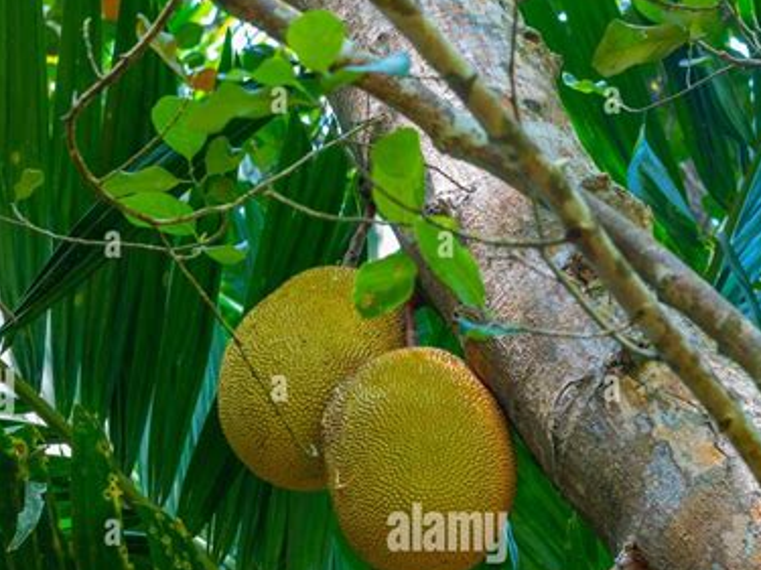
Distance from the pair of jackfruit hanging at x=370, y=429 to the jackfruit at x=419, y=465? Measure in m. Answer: About 0.10 metres.
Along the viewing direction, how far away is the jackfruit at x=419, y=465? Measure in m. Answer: About 3.95 metres.
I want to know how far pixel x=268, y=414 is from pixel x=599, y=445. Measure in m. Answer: About 0.70 metres.
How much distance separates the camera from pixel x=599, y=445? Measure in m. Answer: About 3.66 metres.
